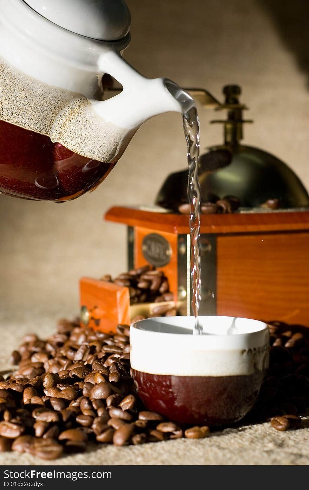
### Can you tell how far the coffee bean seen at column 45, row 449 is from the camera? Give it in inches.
18.5 in.

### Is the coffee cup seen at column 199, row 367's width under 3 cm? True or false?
False.

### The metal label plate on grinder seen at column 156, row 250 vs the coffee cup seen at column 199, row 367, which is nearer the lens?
The coffee cup.

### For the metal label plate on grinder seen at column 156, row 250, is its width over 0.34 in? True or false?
True.

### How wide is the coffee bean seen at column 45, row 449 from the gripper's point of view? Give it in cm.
1.0 cm.

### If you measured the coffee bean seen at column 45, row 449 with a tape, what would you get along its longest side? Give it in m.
0.017 m.

